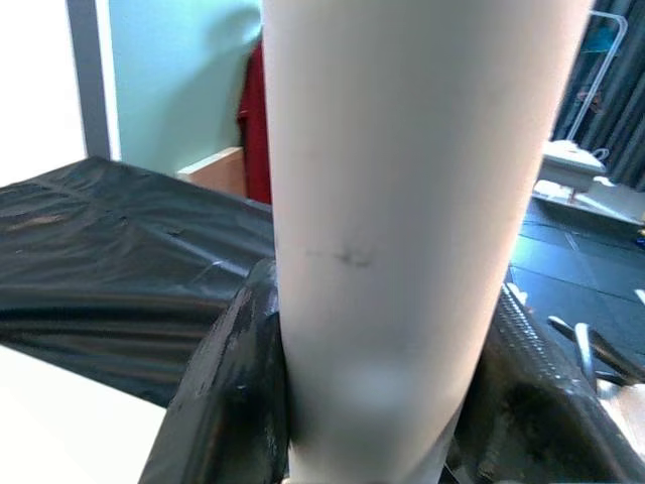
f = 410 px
Depth of the white tube near (403,201) from the viewer?
It's roughly 0.052 metres from the lens.
How far does the white tube near (403,201) sit from the point at (520,328)?
0.029 metres or so.
More than 0.14 metres between the camera and the point at (283,422)? (Y/N)
N.
The point at (121,20) or the point at (336,443), farther from camera?
The point at (121,20) is the more distant one.
